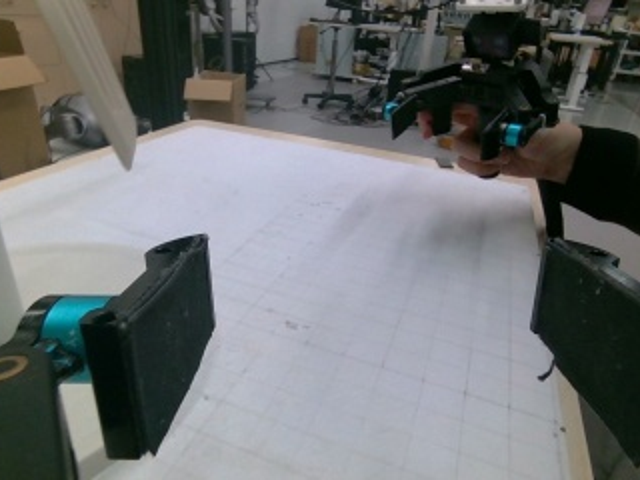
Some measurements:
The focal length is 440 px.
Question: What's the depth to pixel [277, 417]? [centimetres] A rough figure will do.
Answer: Around 22 centimetres.

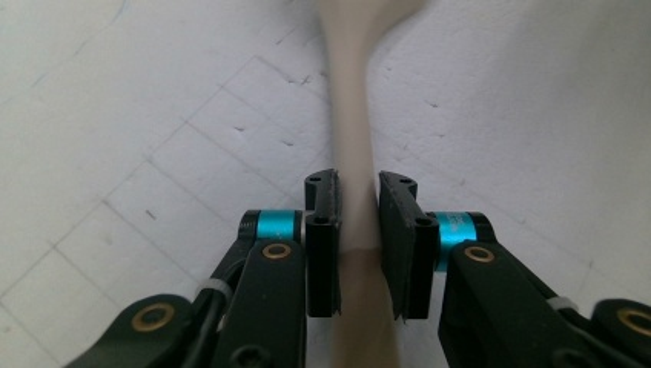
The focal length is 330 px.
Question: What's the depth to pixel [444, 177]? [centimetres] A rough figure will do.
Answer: Around 12 centimetres.

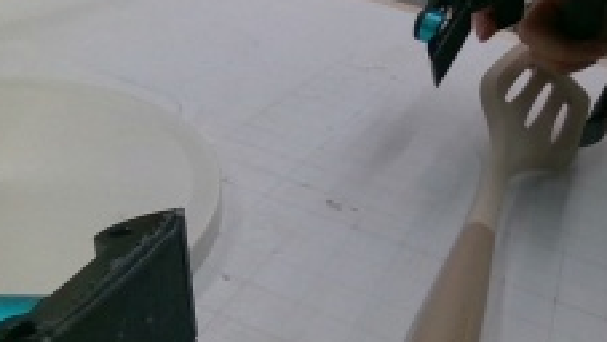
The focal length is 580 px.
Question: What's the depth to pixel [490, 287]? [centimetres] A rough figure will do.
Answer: Around 24 centimetres.

